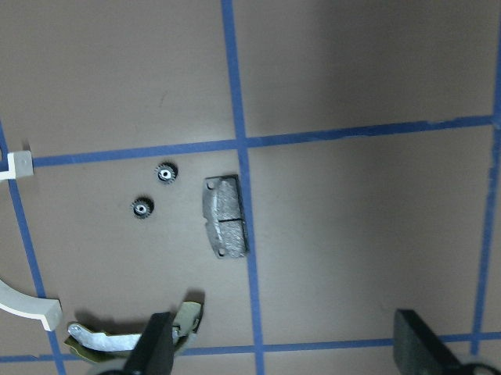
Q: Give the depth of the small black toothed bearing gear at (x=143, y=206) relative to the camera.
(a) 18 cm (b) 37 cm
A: b
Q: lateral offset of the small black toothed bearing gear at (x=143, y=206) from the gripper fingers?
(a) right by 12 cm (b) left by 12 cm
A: b
